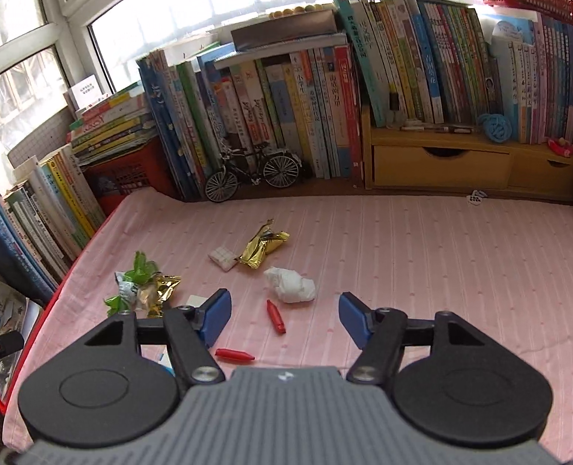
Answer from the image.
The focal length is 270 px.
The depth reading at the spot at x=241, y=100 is 41.5 cm.
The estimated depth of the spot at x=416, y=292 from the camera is 28.8 cm.
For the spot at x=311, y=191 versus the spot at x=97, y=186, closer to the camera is the spot at x=311, y=191.
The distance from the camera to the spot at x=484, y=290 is 26.1 cm.
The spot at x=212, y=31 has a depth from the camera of 47.3 cm.
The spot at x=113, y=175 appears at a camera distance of 51.1 cm.
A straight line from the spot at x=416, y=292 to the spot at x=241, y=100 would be 38.6 cm long.
